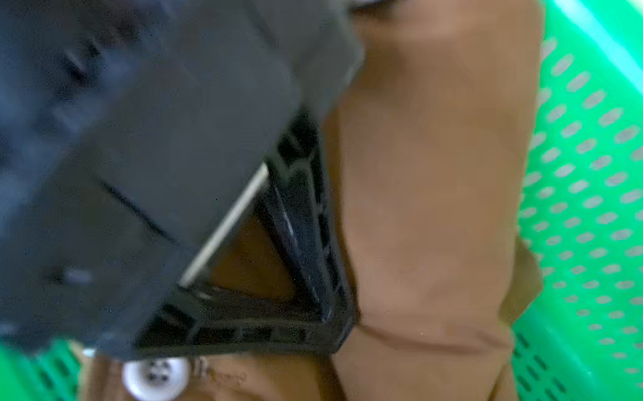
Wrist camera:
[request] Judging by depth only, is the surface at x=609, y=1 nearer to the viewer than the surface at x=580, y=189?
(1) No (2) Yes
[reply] 2
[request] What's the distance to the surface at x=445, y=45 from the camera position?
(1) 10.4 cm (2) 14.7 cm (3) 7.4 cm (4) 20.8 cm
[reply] 1
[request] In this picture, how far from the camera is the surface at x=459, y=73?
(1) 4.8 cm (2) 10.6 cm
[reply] 2
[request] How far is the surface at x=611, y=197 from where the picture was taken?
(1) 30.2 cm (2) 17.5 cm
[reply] 2
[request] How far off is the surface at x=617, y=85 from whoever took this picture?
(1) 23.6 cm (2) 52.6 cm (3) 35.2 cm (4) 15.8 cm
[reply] 4
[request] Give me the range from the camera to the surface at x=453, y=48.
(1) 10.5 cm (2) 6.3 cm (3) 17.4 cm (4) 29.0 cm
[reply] 1
